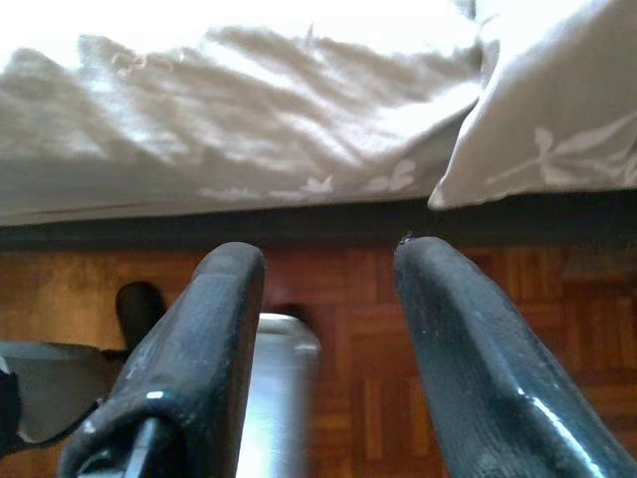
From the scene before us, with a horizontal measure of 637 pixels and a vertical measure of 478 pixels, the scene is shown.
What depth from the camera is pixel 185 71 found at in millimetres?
259

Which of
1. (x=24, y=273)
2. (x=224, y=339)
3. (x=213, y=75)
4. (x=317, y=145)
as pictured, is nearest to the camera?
(x=224, y=339)

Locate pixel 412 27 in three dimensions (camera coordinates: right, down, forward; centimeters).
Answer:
(6.5, -13.7, 26.1)

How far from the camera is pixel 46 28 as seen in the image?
241 mm

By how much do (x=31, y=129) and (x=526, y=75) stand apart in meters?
0.322

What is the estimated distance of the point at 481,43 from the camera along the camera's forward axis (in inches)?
10.07

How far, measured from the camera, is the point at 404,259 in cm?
9.6

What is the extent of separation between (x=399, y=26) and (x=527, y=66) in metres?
0.084

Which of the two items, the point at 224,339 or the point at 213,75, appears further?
the point at 213,75

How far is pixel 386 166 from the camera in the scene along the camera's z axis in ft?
1.032

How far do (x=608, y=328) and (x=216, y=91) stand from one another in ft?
2.674

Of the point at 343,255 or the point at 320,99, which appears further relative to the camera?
the point at 343,255

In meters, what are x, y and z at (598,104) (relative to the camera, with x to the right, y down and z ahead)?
(0.174, -0.080, 0.240)

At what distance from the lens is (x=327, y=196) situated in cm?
34.6

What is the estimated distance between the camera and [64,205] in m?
0.362

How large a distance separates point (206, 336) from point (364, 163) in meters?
0.268

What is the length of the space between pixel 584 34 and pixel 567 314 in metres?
0.661

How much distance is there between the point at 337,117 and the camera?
28.5cm

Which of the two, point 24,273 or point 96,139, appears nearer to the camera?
point 96,139

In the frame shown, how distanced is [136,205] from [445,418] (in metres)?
0.351

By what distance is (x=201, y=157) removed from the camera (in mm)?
303

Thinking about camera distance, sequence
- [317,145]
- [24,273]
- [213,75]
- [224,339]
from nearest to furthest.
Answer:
1. [224,339]
2. [213,75]
3. [317,145]
4. [24,273]

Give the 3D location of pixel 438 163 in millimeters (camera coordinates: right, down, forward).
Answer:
(95, -55, 305)
